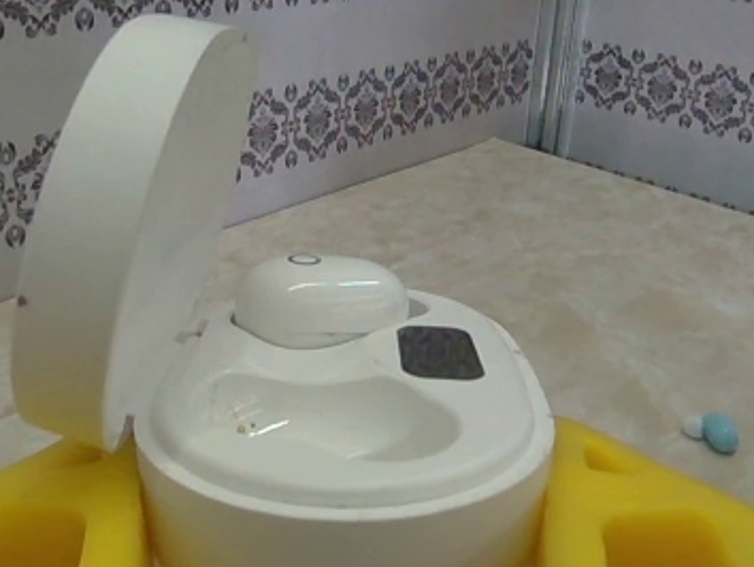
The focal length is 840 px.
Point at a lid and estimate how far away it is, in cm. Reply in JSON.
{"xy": [126, 224], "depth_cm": 6.1}
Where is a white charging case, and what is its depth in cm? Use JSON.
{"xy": [350, 448], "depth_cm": 7.3}
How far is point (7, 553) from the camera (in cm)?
6.9
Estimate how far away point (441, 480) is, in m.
0.065
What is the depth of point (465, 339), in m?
0.094
